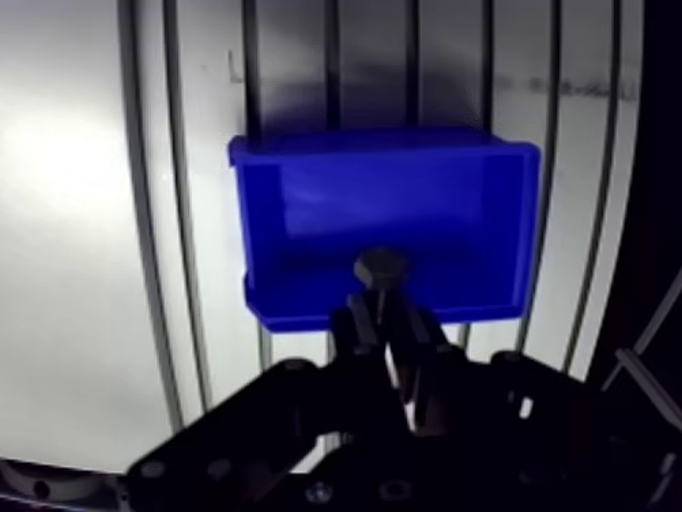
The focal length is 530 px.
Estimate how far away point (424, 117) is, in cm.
31.5
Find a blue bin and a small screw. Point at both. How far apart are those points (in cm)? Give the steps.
Blue bin: pixel (425, 192), depth ≈ 33.3 cm
Small screw: pixel (320, 490), depth ≈ 9.0 cm
Offset across the image ≈ 12.2 cm
Depth offset = 33.3 - 9.0 = 24.3 cm
Total distance = √(offset across the image² + depth offset²) = √(12.2² + 24.3²) = 27.2 cm
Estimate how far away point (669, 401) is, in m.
1.248
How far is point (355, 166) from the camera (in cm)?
32.7
